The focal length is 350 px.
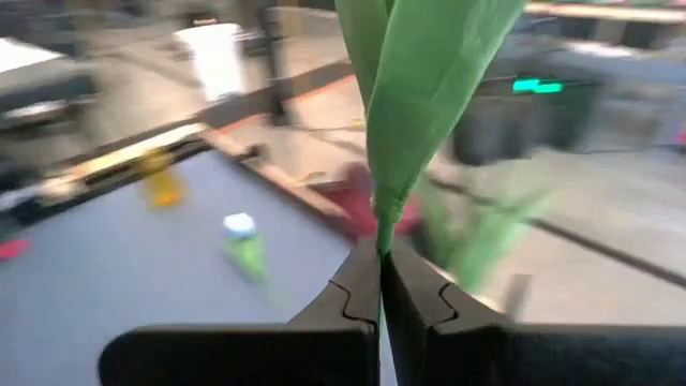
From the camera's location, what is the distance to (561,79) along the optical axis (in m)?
2.23

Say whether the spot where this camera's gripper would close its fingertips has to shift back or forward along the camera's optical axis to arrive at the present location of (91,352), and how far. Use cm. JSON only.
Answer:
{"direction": "forward", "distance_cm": 32.9}

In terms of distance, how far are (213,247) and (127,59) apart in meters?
5.26

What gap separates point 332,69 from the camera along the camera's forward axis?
380.3 centimetres

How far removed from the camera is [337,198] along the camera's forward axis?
1.08 metres

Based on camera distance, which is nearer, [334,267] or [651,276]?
[334,267]

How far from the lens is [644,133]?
2306mm

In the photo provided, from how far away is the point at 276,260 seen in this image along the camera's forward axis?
55.4 cm

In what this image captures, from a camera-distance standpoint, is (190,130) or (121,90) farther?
(121,90)

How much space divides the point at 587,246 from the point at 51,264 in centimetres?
197.7

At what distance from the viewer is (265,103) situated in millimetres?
3296

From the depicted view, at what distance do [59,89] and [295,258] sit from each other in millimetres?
916

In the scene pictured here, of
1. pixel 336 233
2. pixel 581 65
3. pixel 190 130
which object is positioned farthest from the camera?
pixel 581 65

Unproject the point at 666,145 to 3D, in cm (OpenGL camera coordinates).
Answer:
(207.6, 31.9, -223.9)

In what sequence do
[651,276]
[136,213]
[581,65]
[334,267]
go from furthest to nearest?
[581,65]
[651,276]
[136,213]
[334,267]

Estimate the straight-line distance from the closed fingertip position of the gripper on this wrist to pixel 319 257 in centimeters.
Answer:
45.4

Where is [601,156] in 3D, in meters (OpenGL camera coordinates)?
(1.695, 0.255, -2.290)

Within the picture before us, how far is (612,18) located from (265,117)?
2553 mm

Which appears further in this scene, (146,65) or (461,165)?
(146,65)

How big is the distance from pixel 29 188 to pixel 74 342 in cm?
35.5

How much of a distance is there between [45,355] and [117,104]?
3808 mm

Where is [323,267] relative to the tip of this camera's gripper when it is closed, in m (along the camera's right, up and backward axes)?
(-0.049, -0.095, -0.426)

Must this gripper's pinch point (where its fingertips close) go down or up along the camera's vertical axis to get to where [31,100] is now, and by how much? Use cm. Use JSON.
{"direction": "up", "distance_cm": 26.8}

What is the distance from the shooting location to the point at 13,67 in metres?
0.95

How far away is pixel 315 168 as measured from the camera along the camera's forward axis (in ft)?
7.64

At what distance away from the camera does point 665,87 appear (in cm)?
210.9

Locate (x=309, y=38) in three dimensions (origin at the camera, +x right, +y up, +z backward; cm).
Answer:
(-55.3, 223.6, -494.2)
